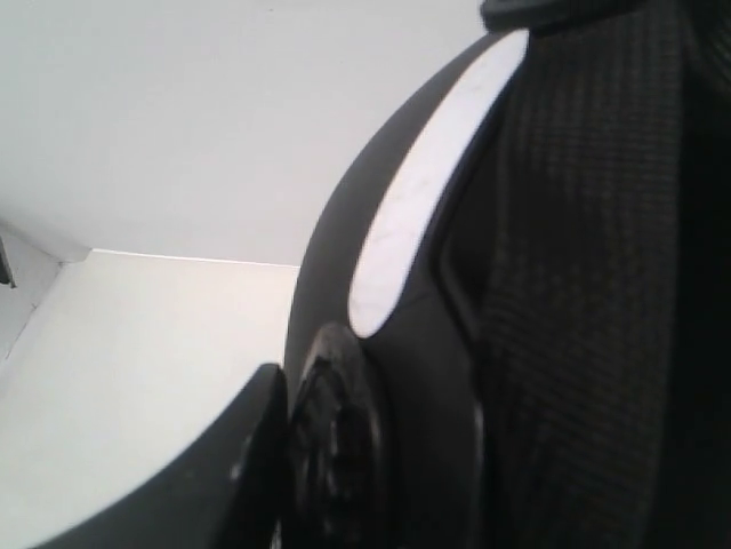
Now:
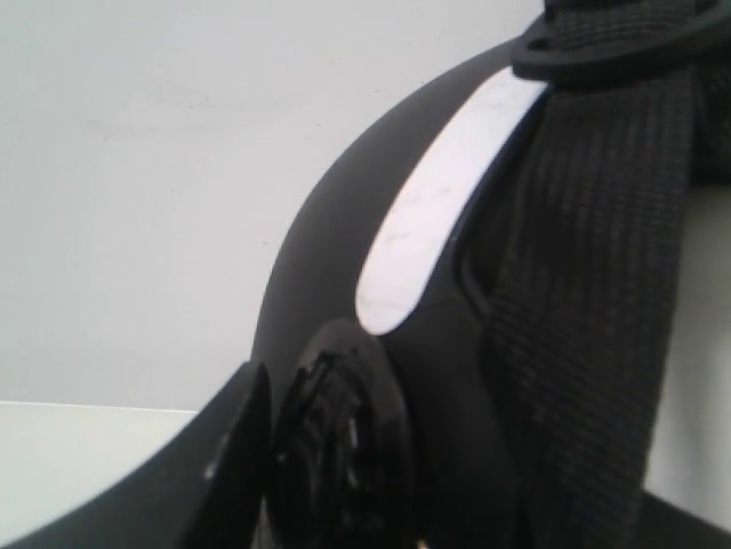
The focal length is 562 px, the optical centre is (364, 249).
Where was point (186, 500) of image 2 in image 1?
on the gripper
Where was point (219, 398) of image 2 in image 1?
on the gripper
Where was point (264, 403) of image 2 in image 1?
on the gripper
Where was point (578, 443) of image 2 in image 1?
on the gripper
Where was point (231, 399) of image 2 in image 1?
on the gripper
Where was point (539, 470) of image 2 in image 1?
on the gripper
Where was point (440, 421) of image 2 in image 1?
moved
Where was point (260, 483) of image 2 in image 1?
on the gripper
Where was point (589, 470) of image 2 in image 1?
on the gripper
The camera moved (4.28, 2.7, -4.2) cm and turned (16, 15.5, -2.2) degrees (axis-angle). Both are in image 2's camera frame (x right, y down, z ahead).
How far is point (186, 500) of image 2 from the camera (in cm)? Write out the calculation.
Same point in image 1: it moves with the camera, so can't triangulate
Depth ≈ 6.9 cm
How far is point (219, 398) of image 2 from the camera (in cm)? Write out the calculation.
Same point in image 1: it moves with the camera, so can't triangulate
Depth ≈ 9.8 cm
